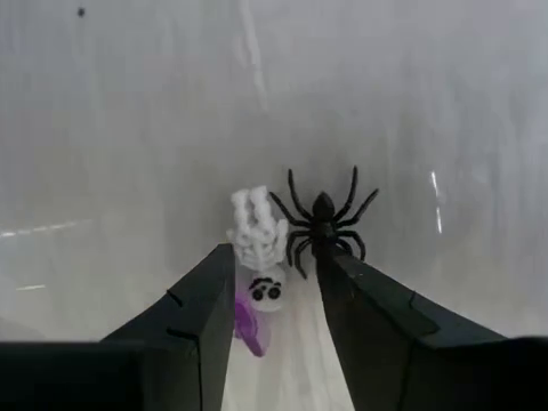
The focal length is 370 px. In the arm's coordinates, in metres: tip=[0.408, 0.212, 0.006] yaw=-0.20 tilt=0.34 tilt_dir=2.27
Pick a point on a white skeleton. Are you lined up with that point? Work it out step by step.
White skeleton: at (258, 232)
Going straight down, the gripper lands at: (287, 266)
Offset right in the image ~ -0.007 m
Offset up in the image ~ 0.012 m
Image right, in the arm's axes = (cos(yaw), sin(yaw)) = (cos(-0.20), sin(-0.20)) = (0.980, -0.199)
Image up, in the arm's axes = (-sin(yaw), cos(yaw)) = (0.199, 0.980)
Move = offset right * image right + offset up * image up = -0.007 * (0.980, -0.199) + 0.012 * (0.199, 0.980) = (-0.004, 0.013) m
Goal = tip + move = (0.408, 0.212) + (-0.004, 0.013) = (0.404, 0.225) m
Length of the move = sqrt((-0.004)**2 + 0.013**2) = 0.014 m
Lined up (within 0.02 m)? 0.014 < 0.02, so yes
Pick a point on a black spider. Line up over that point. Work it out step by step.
Black spider: at (322, 219)
Going straight down, the gripper lands at: (287, 266)
Offset right in the image ~ 0.009 m
Offset up in the image ~ 0.014 m
Image right, in the arm's axes = (cos(yaw), sin(yaw)) = (cos(-0.20), sin(-0.20)) = (0.980, -0.199)
Image up, in the arm's axes = (-sin(yaw), cos(yaw)) = (0.199, 0.980)
Move = offset right * image right + offset up * image up = 0.009 * (0.980, -0.199) + 0.014 * (0.199, 0.980) = (0.012, 0.012) m
Goal = tip + move = (0.408, 0.212) + (0.012, 0.012) = (0.420, 0.224) m
Length of the move = sqrt(0.012**2 + 0.012**2) = 0.017 m
Lined up already (within 0.02 m)? 0.017 < 0.02, so yes
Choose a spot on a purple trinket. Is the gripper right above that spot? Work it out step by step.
Purple trinket: at (250, 325)
Going straight down, the gripper lands at: (287, 266)
Offset right in the image ~ -0.010 m
Offset up in the image ~ -0.017 m
Image right, in the arm's axes = (cos(yaw), sin(yaw)) = (cos(-0.20), sin(-0.20)) = (0.980, -0.199)
Image up, in the arm's axes = (-sin(yaw), cos(yaw)) = (0.199, 0.980)
Move = offset right * image right + offset up * image up = -0.010 * (0.980, -0.199) + (-0.017) * (0.199, 0.980) = (-0.013, -0.015) m
Goal = tip + move = (0.408, 0.212) + (-0.013, -0.015) = (0.395, 0.197) m
Length of the move = sqrt((-0.013)**2 + (-0.015)**2) = 0.01985 m
Lined up (within 0.02 m)? 0.01985 < 0.02, so yes
